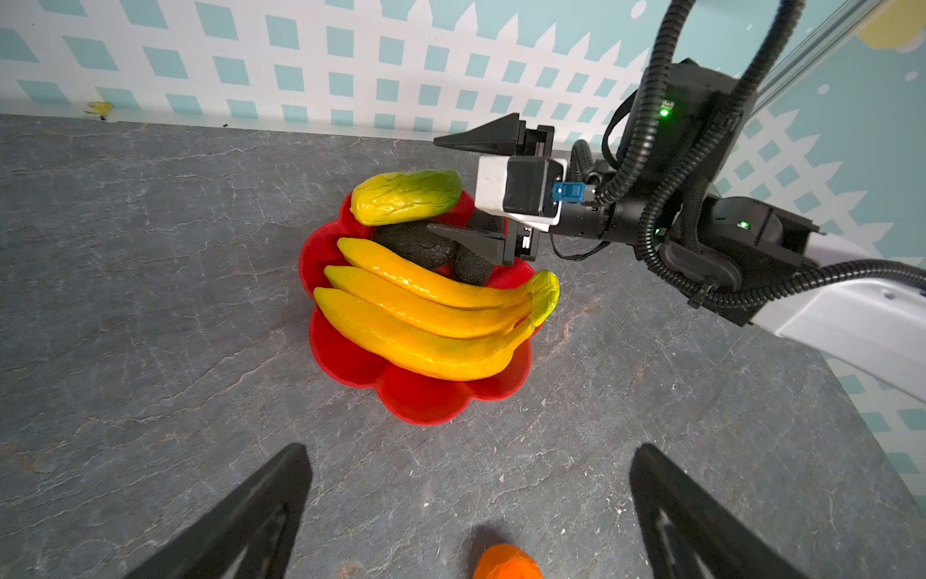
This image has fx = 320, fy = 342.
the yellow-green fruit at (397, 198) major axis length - 0.118 meters
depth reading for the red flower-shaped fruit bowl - 0.292 meters
